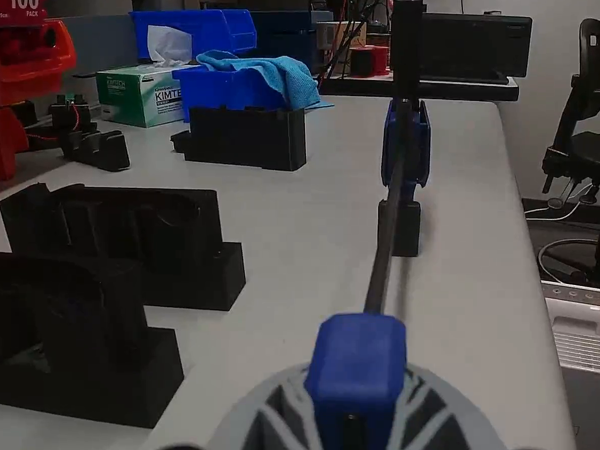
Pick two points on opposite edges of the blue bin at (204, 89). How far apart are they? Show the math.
Real size ≈ 12.5 cm
Edges: (181, 95), (267, 83)
Size in pixels = √((267 - 181)² + (95 - 83)²) = 87 px
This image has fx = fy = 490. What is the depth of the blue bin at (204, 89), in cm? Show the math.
Distance from the camera = focal length · real size / size in pixels = 490 · 12.5 / 87 = 70.4 cm
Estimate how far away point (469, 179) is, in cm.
47.9
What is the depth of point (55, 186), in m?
0.45
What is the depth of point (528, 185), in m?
2.60
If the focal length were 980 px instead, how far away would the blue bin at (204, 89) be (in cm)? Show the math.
Distance from the camera = focal length · real size / size in pixels = 980 · 12.5 / 87 = 140.8 cm
